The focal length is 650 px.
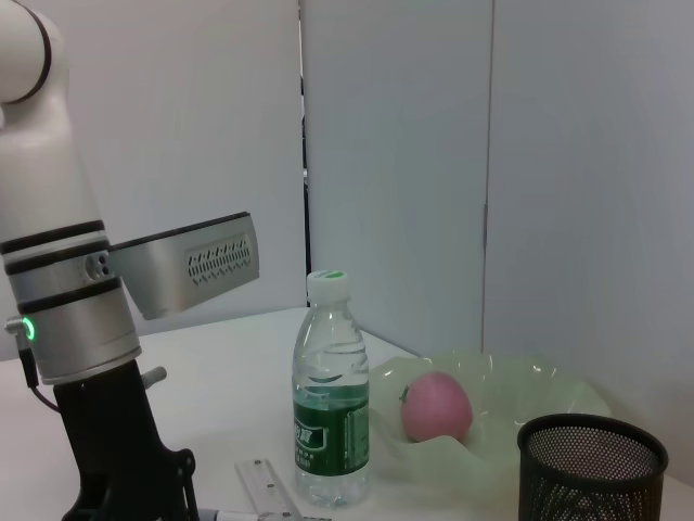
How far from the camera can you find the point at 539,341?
0.650 metres

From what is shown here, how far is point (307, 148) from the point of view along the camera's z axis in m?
0.998

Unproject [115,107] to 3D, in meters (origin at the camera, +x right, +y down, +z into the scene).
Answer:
(-0.314, -0.202, 0.868)

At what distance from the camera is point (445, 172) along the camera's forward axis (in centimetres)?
73.5

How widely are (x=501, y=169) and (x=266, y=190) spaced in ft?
1.418

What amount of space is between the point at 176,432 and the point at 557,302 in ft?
1.268

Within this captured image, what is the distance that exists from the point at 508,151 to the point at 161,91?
0.491m

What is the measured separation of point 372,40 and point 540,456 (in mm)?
572

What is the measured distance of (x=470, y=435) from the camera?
2.038 ft

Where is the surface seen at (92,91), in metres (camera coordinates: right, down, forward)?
(-0.336, -0.219, 0.851)

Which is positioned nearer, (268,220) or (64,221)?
(64,221)

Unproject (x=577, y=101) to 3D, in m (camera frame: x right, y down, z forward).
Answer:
(0.193, -0.140, 0.575)

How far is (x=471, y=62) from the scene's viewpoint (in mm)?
679

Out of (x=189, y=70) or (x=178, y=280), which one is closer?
(x=178, y=280)

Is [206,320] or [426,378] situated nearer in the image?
[426,378]

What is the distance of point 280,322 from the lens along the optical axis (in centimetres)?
98.3

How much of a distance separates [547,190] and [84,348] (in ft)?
1.403

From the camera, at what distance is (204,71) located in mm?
909

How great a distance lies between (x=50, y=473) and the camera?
56.7 cm

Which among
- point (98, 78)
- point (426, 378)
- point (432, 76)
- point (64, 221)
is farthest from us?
point (98, 78)

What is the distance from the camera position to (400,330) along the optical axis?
0.860 metres

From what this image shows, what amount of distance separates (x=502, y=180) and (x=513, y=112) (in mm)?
67

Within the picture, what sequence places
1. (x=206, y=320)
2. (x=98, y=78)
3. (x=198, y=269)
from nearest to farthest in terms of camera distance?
(x=198, y=269) → (x=98, y=78) → (x=206, y=320)
